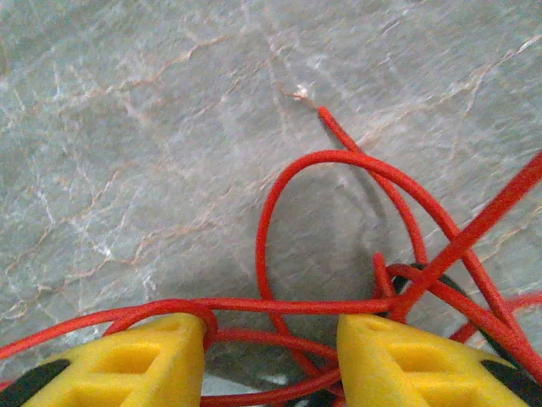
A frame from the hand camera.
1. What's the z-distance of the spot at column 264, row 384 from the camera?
I'd say 10.7 centimeters.
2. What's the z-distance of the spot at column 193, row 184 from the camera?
I'd say 11.2 centimeters.
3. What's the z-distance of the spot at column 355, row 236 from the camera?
I'd say 10.8 centimeters.
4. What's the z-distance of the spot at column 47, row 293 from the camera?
I'd say 11.2 centimeters.
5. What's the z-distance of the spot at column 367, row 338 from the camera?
I'd say 7.2 centimeters.
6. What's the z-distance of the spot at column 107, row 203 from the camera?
I'd say 11.3 centimeters.
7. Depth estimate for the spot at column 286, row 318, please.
Close to 10.8 centimeters.
